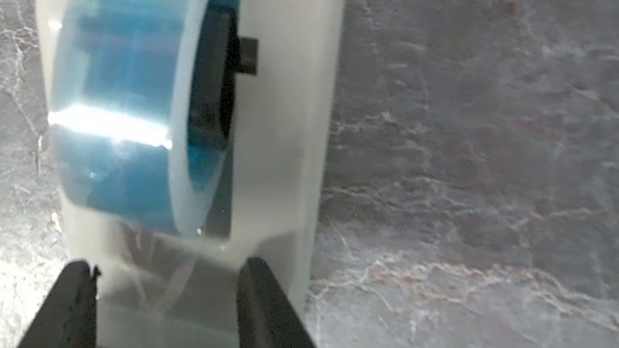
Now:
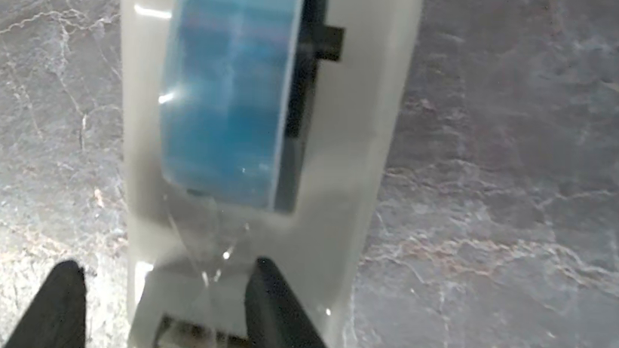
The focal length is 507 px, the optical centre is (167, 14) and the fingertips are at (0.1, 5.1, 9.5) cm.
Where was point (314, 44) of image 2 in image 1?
[227, 56]
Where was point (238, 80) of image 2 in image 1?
[132, 95]
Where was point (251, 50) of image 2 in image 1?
[144, 64]
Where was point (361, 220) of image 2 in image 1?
[302, 245]
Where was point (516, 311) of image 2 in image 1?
[493, 342]
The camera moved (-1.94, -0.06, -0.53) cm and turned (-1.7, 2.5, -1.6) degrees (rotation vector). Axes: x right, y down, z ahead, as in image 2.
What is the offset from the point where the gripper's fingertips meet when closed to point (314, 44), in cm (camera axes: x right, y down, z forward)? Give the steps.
Match in image 1: (227, 56)
Lens distortion: small
Corrected for the turn = (227, 56) rotated by (1.7, -2.5, 1.6) degrees = (204, 42)
Parallax in x = 204 - 314 = -110 px
Pixels from centre = 204 - 167 = 37 px
Depth = (focal length * move right - pixels from centre * move ahead) / parallax = (507 * (-1.94) - 37 * (-0.53)) / (-110) = (-983.58 - (-19.61)) / (-110) = -963.97 / (-110) = 8.8 cm
Right of the camera = (x - centre x) * depth / focal length = (314 - 167) * 8.8 / 507 = 2.6 cm
Down from the camera = (y - centre y) * depth / focal length = (44 - 14) * 8.8 / 507 = 0.5 cm
From the fingertips = (right, down, depth) - fingertips = (2.6, 0.5, 8.8) - (0.1, 5.1, 9.5) = (2.5, -4.6, -0.7) cm
Between the fingers? no
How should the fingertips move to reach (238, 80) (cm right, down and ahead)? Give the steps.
Match in image 1: (132, 95)
Lens distortion: small
Corrected for the turn = (132, 95) rotated by (1.7, -2.5, 1.6) degrees = (108, 79)
Parallax in x = 108 - 238 = -130 px
Pixels from centre = 108 - 167 = -59 px
Depth = (focal length * move right - pixels from centre * move ahead) / parallax = (507 * (-1.94) - (-59) * (-0.53)) / (-130) = (-983.58 - 31.27) / (-130) = -1014.85 / (-130) = 7.8 cm
Right of the camera = (x - centre x) * depth / focal length = (238 - 167) * 7.8 / 507 = 1.1 cm
Down from the camera = (y - centre y) * depth / focal length = (80 - 14) * 7.8 / 507 = 1.0 cm
From the fingertips = (right, down, depth) - fingertips = (1.1, 1.0, 7.8) - (0.1, 5.1, 9.5) = (1.0, -4.1, -1.7) cm
Between the fingers? no
